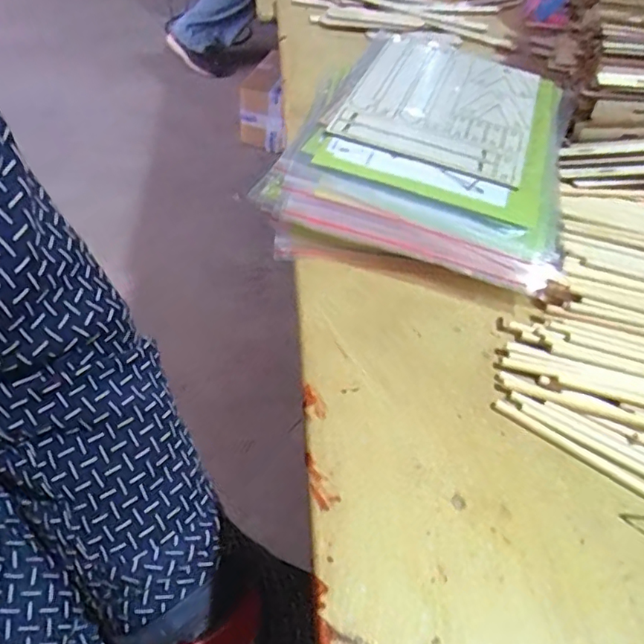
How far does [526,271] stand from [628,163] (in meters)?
0.175

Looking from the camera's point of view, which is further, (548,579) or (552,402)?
(552,402)

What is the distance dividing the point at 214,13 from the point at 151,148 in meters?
0.522

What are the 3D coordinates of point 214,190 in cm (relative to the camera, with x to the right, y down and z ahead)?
(-32.3, -39.5, 163.4)

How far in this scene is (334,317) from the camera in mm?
313

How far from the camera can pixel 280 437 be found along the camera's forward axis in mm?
1482

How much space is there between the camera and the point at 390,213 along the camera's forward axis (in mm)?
332

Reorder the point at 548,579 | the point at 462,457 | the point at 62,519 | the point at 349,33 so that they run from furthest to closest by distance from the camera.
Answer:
1. the point at 349,33
2. the point at 62,519
3. the point at 462,457
4. the point at 548,579

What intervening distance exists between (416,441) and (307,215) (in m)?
0.150

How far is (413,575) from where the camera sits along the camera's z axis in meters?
0.225

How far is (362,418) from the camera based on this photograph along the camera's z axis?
27.0 centimetres

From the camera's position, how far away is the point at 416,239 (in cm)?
32.8

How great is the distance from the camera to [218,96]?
1774mm

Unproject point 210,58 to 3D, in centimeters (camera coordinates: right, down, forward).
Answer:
(-37.7, -88.8, 182.9)

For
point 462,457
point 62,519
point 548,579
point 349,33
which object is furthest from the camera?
point 349,33

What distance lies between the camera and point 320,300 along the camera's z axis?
322 millimetres

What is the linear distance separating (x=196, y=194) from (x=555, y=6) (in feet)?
4.120

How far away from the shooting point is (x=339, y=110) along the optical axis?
1.224 feet

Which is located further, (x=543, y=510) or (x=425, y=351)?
(x=425, y=351)

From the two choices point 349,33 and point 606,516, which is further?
point 349,33

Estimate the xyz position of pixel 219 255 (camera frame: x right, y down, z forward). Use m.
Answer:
(-0.301, -0.195, 1.589)

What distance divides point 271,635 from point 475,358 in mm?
263

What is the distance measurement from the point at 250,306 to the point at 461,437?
49.66 inches
